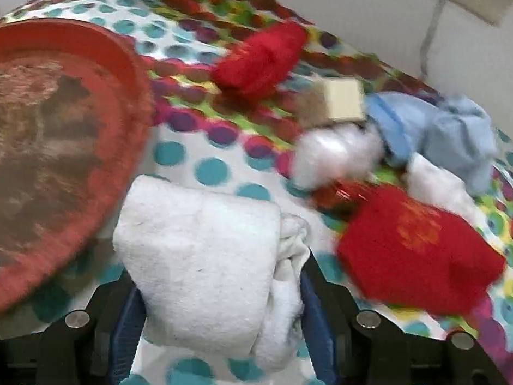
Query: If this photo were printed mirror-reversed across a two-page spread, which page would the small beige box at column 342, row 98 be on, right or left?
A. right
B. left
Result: B.
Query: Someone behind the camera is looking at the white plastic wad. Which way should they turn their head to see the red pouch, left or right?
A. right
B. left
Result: A.
